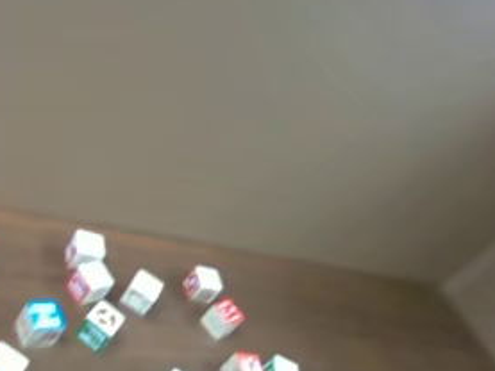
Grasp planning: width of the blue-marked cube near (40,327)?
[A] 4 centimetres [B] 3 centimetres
[A] 4 centimetres

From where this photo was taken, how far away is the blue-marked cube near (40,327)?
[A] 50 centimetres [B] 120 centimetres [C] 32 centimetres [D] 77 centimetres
[A] 50 centimetres

